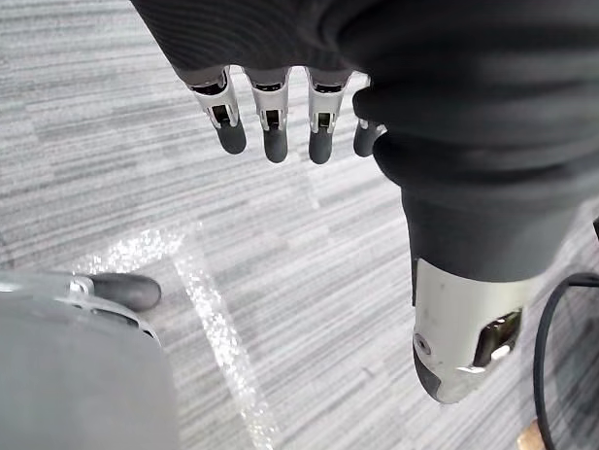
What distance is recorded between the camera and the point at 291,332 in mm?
607

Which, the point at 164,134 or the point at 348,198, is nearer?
the point at 164,134

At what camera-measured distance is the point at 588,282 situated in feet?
3.48

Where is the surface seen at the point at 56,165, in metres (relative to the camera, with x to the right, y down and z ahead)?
(-0.390, -0.095, 0.484)

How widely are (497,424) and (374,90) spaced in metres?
1.10

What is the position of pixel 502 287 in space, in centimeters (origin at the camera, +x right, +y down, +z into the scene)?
(5.0, 1.5, 7.1)

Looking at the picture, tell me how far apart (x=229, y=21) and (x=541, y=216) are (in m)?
0.08

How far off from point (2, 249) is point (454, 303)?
606 mm

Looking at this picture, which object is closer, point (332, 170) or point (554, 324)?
point (332, 170)

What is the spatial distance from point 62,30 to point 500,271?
71.9 centimetres

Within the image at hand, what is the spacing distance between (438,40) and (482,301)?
0.06 m

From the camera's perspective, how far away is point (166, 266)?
1.734 feet

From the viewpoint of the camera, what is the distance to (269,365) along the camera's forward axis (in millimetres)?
580

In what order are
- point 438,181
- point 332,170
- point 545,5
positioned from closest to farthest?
1. point 545,5
2. point 438,181
3. point 332,170

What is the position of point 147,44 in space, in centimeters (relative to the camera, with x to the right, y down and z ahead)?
(-28.3, -33.5, 56.1)

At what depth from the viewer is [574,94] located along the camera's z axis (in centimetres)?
4.6

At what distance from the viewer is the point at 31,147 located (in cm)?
47.5

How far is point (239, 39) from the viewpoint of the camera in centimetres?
7.9

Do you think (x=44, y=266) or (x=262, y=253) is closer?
(x=44, y=266)

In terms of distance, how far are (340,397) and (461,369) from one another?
0.64 m

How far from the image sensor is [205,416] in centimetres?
52.6

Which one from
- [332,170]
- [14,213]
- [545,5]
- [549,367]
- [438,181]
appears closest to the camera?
[545,5]

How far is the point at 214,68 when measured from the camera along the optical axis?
0.10m
